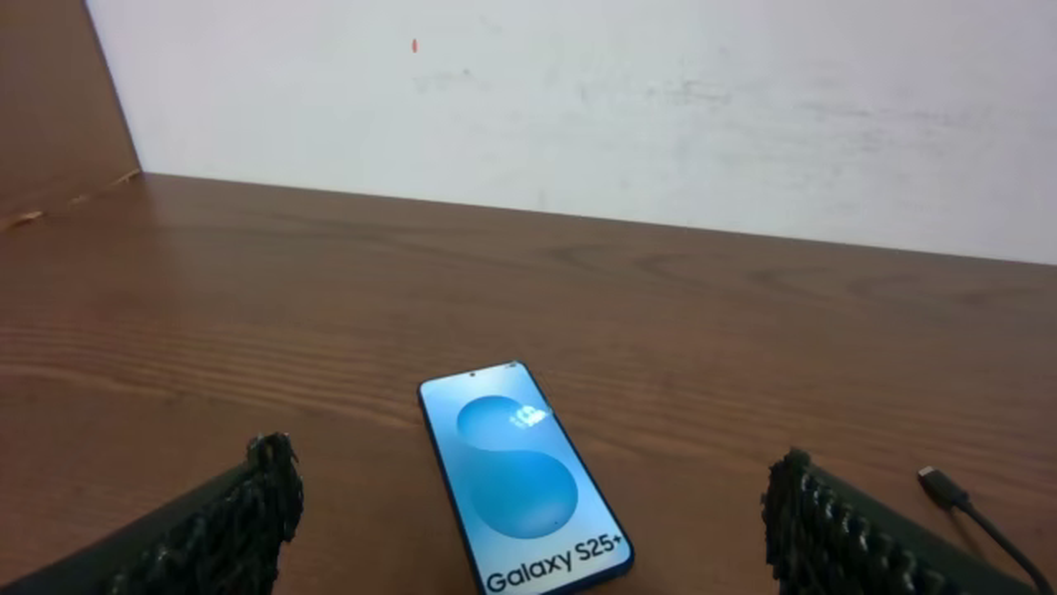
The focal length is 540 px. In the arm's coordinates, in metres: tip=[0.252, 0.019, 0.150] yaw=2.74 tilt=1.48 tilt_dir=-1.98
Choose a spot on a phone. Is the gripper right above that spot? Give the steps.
Phone: at (545, 537)
Spot straight below the gripper: below the image
Error right in the image: about 0.018 m
Error up in the image: about 0.097 m
Image right, in the arm's axes = (cos(yaw), sin(yaw)) = (cos(2.74), sin(2.74)) = (-0.920, 0.391)
Image up, in the arm's axes = (-sin(yaw), cos(yaw)) = (-0.391, -0.920)
Move = error right * image right + error up * image up = 0.018 * (-0.920, 0.391) + 0.097 * (-0.391, -0.920) = (-0.054, -0.082) m
Target = tip + move = (0.252, 0.019) + (-0.054, -0.082) = (0.198, -0.063) m
Length of the move = sqrt((-0.054)^2 + (-0.082)^2) = 0.098 m
Lined up (within 0.02 m)? 0.098 >= 0.02, so no
